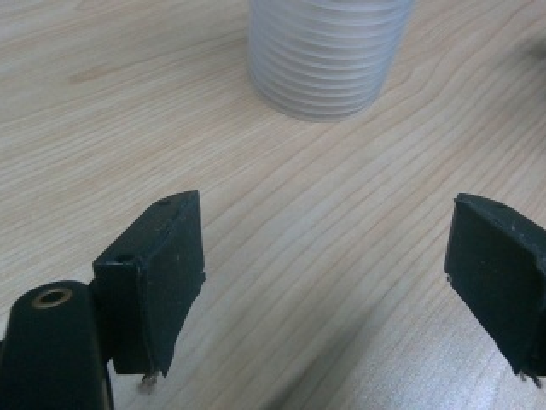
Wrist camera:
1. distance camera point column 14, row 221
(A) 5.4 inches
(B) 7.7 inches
(A) 5.4 inches
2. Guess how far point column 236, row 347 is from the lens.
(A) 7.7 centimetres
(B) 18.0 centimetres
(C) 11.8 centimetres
(C) 11.8 centimetres
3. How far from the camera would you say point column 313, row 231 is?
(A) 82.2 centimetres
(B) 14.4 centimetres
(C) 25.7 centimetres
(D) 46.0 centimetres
(B) 14.4 centimetres
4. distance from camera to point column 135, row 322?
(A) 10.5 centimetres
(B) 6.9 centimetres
(B) 6.9 centimetres
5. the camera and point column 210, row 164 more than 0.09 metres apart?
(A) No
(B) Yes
(B) Yes
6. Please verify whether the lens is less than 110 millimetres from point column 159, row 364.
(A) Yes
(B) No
(A) Yes
